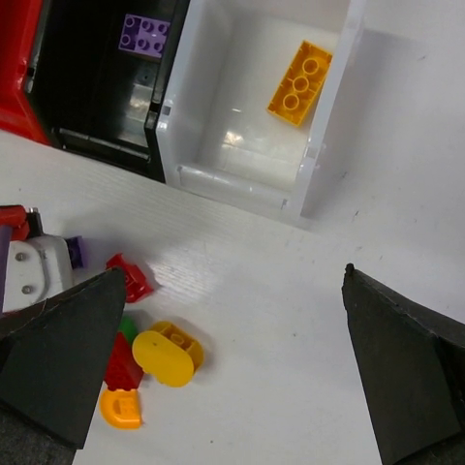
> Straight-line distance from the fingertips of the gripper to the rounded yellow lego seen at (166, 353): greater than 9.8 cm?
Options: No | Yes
Yes
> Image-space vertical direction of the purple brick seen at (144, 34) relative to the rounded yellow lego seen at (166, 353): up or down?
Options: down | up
up
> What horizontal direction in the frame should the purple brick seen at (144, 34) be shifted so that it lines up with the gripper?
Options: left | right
right
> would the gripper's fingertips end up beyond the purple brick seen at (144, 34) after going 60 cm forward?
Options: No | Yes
Yes
